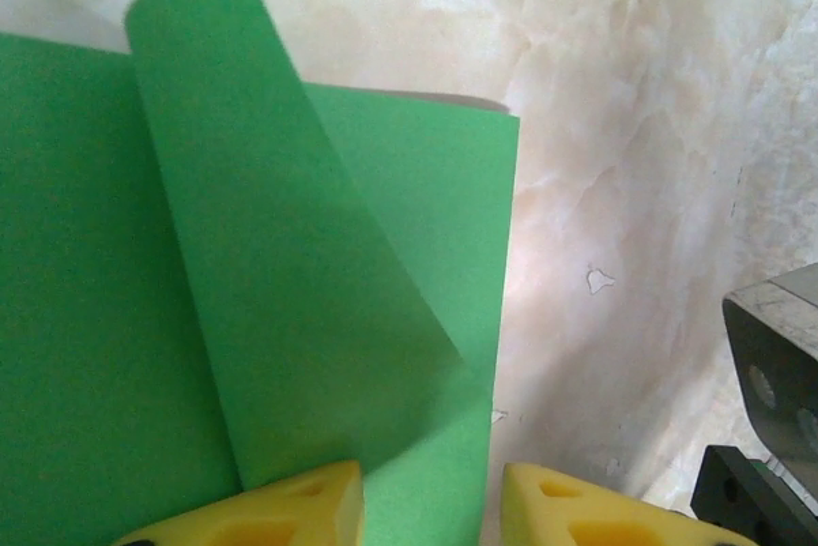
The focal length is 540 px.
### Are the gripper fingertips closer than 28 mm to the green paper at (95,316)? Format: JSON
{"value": false}

